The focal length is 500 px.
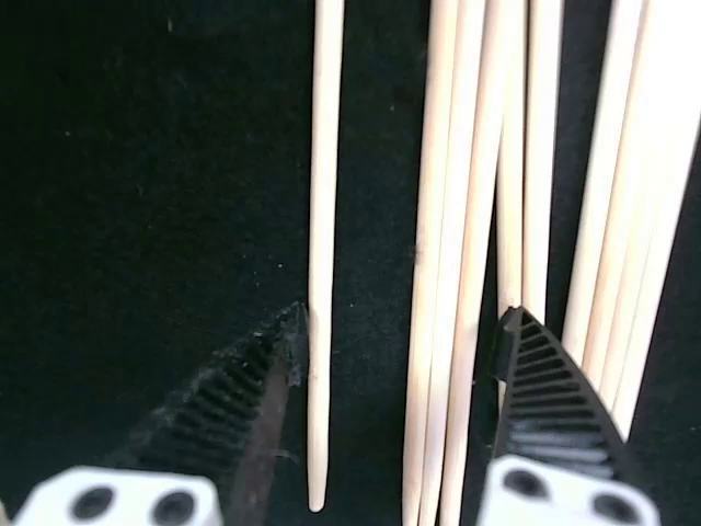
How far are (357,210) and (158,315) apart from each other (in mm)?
59

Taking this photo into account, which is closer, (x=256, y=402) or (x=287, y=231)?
(x=256, y=402)

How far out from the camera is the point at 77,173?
0.12 meters

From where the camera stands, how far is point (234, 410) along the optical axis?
0.313 ft

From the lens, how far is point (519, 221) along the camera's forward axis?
0.12m

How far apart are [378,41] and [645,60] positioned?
0.204ft

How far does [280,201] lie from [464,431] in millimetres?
83

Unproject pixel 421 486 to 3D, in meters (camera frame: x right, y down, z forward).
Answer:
(0.023, 0.067, 0.147)

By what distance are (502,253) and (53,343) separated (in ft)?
0.39

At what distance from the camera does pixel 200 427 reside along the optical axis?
0.299 ft

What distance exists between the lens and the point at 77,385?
5.30 inches

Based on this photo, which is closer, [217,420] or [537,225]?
[217,420]

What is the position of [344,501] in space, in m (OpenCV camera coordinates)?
(0.000, 0.073, 0.149)

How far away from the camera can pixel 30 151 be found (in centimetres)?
11.7

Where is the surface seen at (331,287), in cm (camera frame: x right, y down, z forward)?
(-0.3, 0.8, 12.9)

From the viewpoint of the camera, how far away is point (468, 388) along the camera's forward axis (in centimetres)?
13.9

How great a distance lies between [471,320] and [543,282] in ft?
0.07

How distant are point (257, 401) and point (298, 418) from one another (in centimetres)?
4.9

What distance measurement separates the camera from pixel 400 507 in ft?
0.50

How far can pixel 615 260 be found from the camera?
5.06 inches
